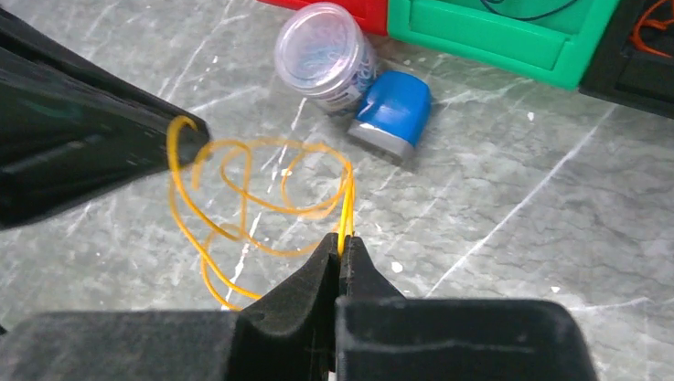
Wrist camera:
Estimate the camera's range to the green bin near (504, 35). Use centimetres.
around 21.8 cm
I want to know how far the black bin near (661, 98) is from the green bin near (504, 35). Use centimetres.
around 8.6 cm
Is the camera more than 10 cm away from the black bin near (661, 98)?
yes
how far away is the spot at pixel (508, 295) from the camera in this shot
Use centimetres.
around 23.7 cm
